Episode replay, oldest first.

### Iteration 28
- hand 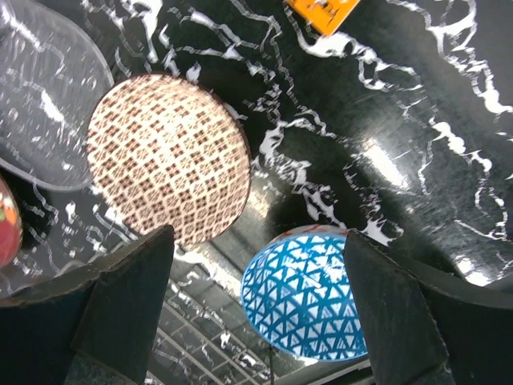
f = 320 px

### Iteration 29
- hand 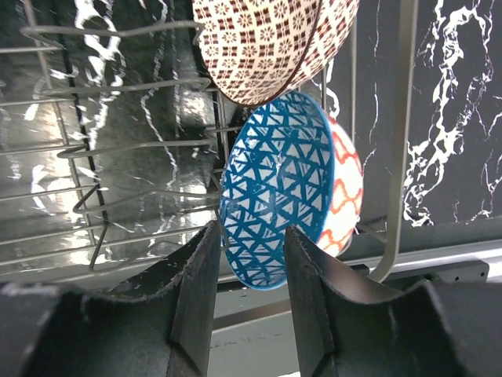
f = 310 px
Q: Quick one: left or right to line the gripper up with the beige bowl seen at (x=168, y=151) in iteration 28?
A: left
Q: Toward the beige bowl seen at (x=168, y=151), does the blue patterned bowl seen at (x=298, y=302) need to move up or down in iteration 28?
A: up
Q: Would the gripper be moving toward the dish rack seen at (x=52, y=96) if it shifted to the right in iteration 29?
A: no
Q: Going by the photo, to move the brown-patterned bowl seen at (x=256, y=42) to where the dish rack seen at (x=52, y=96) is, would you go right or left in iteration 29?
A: left
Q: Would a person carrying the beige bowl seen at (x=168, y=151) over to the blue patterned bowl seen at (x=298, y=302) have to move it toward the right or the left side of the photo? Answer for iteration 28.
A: right
